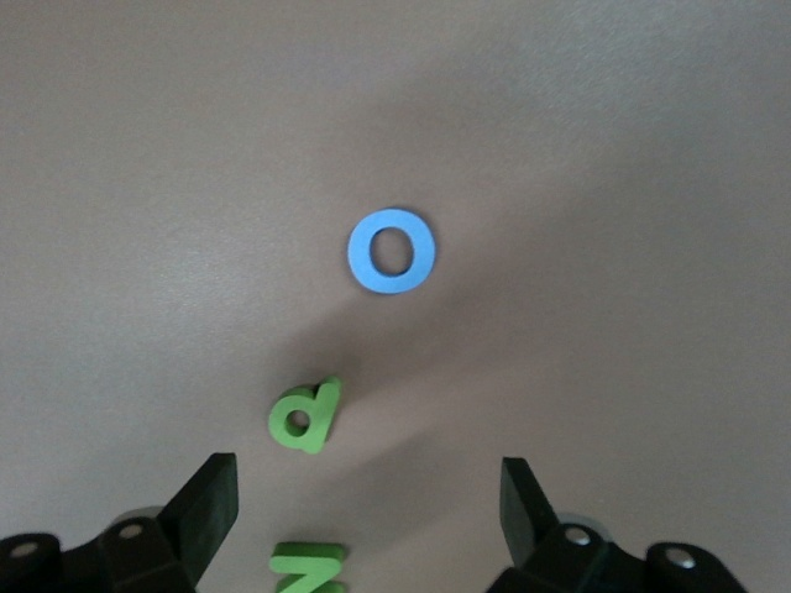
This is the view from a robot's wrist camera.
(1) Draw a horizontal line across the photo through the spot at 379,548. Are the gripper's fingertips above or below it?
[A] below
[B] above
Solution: B
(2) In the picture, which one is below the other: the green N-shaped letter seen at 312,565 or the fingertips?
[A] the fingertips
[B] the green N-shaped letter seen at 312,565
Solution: B
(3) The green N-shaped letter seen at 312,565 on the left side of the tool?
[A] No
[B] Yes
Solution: B
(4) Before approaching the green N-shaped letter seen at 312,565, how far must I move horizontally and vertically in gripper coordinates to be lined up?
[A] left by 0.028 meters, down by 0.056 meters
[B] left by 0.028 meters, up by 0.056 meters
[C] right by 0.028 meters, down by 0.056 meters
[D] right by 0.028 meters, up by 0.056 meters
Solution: A
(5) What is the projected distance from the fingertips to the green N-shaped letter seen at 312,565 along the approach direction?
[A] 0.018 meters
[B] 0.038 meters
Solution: B
